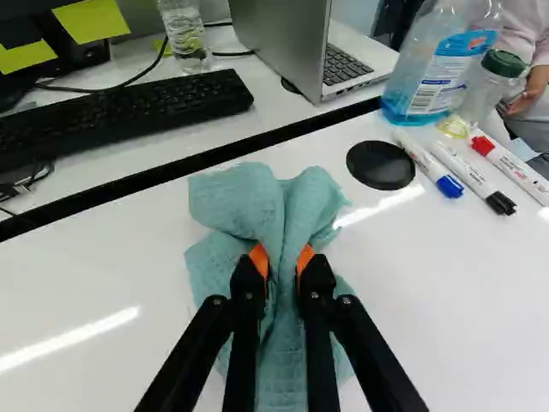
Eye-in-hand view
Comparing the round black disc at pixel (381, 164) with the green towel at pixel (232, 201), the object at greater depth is the round black disc.
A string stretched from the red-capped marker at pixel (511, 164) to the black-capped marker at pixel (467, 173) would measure 0.07 m.
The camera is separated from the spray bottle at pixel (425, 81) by 0.26 m.
